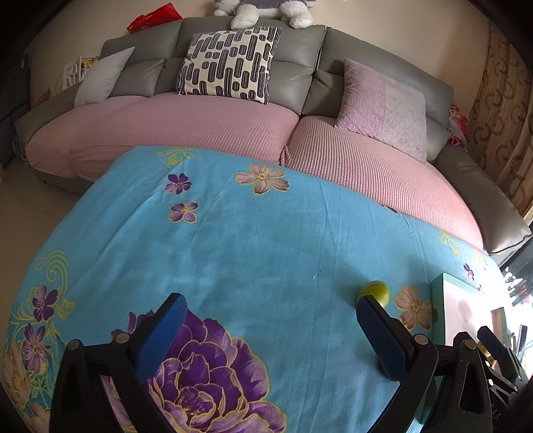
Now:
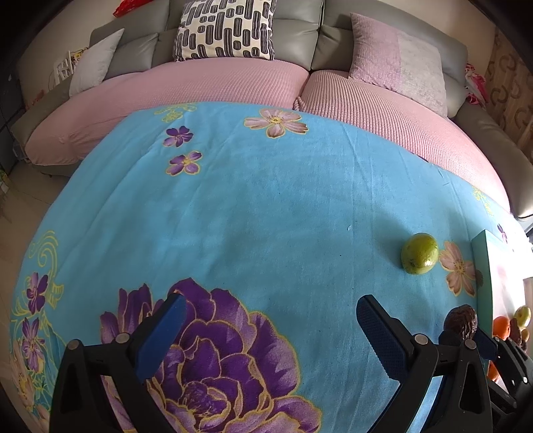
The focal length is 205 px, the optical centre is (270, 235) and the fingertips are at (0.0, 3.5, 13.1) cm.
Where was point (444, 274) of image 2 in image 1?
[398, 313]
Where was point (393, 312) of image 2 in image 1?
[345, 343]
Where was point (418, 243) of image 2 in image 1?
[370, 289]
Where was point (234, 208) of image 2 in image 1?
[223, 257]
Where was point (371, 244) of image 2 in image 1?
[332, 289]
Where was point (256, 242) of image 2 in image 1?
[239, 285]
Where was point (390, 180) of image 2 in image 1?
[356, 234]
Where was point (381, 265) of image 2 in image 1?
[338, 306]
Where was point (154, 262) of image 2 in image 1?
[159, 293]
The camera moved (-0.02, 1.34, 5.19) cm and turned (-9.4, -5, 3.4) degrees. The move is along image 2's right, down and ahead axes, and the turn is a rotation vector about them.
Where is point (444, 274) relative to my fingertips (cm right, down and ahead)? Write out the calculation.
Same point in image 1: (398, 313)
Lens distortion: too large to triangulate
Depth: about 16.2 cm
Right of the camera: about 19.2 cm
Down from the camera: about 4.3 cm
Offset = (right, down, depth) - fingertips = (19.2, 4.3, 16.2) - (0.0, 3.5, 13.1) = (19.2, 0.8, 3.1) cm
Between the fingers? no
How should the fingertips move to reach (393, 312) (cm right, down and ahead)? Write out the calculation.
Same point in image 1: (345, 343)
Lens distortion: too large to triangulate
Depth: about 14.0 cm
Right of the camera: about 10.3 cm
Down from the camera: about 6.5 cm
Offset = (right, down, depth) - fingertips = (10.3, 6.5, 14.0) - (0.0, 3.5, 13.1) = (10.3, 3.0, 0.9) cm
Between the fingers? no
